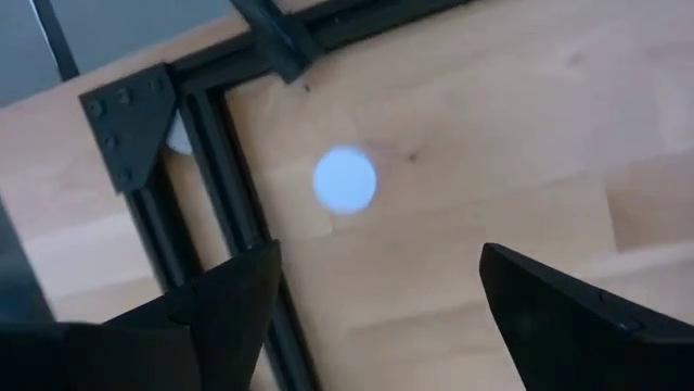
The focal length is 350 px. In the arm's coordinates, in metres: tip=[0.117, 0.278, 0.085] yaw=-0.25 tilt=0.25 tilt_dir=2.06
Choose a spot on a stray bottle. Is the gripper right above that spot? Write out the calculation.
Stray bottle: at (346, 178)
Spot straight below the gripper: (397, 206)
Gap right in the image ≈ -0.017 m
Gap up in the image ≈ 0.022 m
Image right, in the arm's axes = (cos(yaw), sin(yaw)) = (cos(-0.25), sin(-0.25)) = (0.969, -0.247)
Image up, in the arm's axes = (-sin(yaw), cos(yaw)) = (0.247, 0.969)
Move = gap right · image right + gap up · image up = -0.017 · (0.969, -0.247) + 0.022 · (0.247, 0.969) = (-0.011, 0.026) m
New position = tip + move = (0.117, 0.278) + (-0.011, 0.026) = (0.106, 0.304) m
Length of the move = √((-0.011)² + 0.026²) = 0.028 m
Lined up (within 0.02 m)? 0.028 ≥ 0.02, so no
